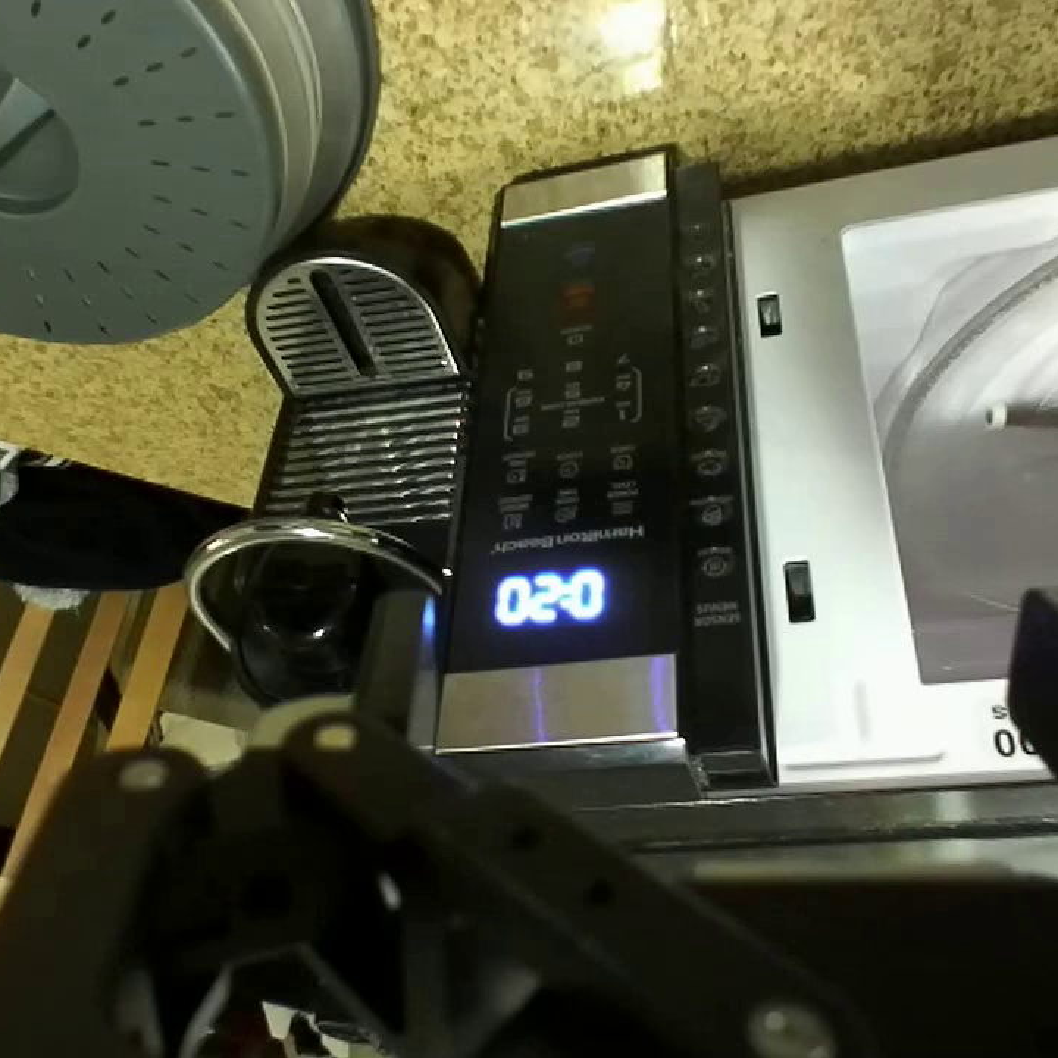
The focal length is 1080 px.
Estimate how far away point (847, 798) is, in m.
0.308
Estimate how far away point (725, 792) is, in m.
0.313
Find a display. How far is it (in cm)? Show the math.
Location: (547, 597)
Endpoints: (496, 602), (606, 594)
Size in pixels = sqrt((606 - 496)^2 + (602 - 594)^2) = 110 px
Real size ≈ 3.5 cm
Distance from the camera = focal length * real size / size in pixels = 1080 * 3.5 / 110 = 34.4 cm
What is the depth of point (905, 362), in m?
0.487
